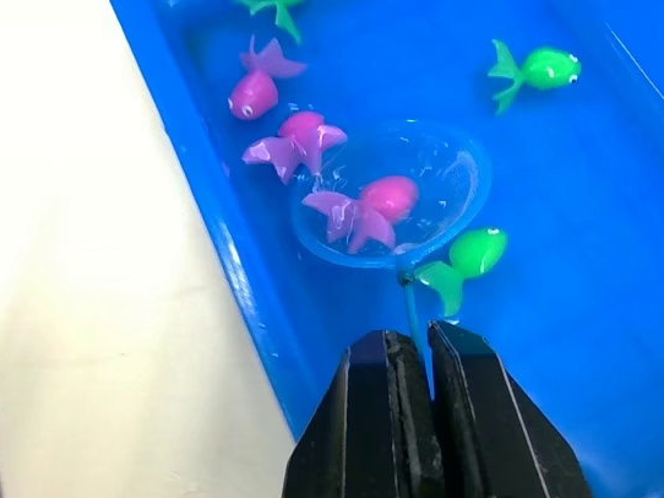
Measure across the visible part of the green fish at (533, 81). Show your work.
Real size ~ 3.1 cm
Endpoints: (489, 75), (561, 86)
Size in the image = sqrt((561 - 489)**2 + (86 - 75)**2) = 73 px
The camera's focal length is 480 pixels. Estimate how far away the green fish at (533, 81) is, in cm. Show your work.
Distance = focal length * real size / size in the image = 480 * 3.1 / 73 = 20.4 cm
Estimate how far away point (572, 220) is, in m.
0.189
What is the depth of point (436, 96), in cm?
20.4
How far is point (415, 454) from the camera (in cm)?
6.3
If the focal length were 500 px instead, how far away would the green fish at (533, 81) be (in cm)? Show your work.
Distance = focal length * real size / size in the image = 500 * 3.1 / 73 = 21.2 cm
